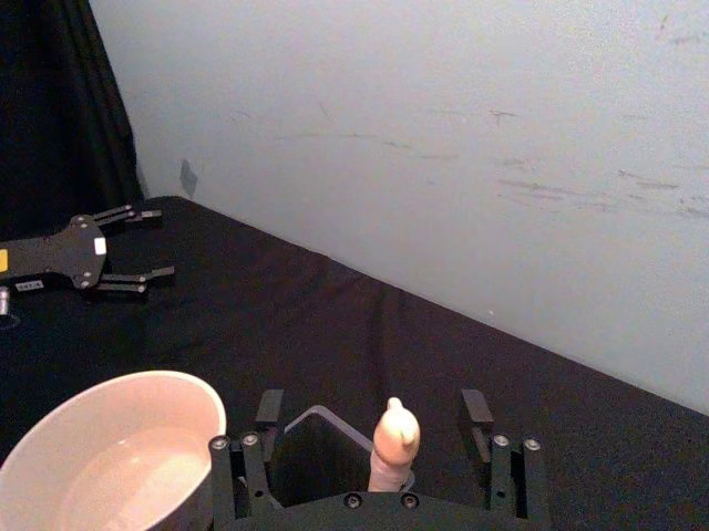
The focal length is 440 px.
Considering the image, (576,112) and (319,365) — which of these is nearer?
(576,112)

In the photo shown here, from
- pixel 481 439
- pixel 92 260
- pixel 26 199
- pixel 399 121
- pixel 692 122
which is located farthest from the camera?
pixel 26 199

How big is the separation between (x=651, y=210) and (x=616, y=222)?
26mm

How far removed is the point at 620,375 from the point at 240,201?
58.0 centimetres

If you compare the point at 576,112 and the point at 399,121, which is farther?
the point at 399,121

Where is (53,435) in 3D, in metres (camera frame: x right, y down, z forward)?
(-0.198, 0.113, 0.287)

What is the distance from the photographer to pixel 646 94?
304 millimetres

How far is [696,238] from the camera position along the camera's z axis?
0.318 m

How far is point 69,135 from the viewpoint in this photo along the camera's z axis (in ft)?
2.880

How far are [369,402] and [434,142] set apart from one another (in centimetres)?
25.8

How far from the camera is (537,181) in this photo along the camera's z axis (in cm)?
38.0

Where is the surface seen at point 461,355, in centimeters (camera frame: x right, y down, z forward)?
(10.8, 8.9, 42.9)

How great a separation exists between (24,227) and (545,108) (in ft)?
3.191

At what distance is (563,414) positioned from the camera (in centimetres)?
36.4

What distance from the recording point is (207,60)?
0.633 m

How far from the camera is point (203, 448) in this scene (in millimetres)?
315

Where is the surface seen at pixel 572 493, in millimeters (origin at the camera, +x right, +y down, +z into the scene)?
(157, 164, 309)

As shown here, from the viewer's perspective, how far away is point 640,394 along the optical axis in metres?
0.373

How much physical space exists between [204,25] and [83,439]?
54.9 cm

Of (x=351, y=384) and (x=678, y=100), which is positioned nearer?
(x=678, y=100)

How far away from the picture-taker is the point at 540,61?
1.119 ft

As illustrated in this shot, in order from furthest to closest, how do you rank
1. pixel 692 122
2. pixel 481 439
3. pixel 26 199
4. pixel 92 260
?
pixel 26 199 > pixel 92 260 > pixel 692 122 > pixel 481 439

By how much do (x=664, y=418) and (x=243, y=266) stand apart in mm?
494
